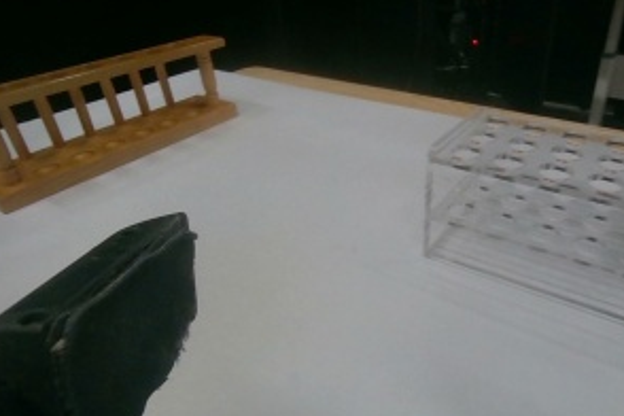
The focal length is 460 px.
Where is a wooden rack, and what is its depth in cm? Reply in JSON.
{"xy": [28, 172], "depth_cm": 38.1}
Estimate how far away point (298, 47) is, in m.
1.683
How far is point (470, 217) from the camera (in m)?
0.309
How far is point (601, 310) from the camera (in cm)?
24.4
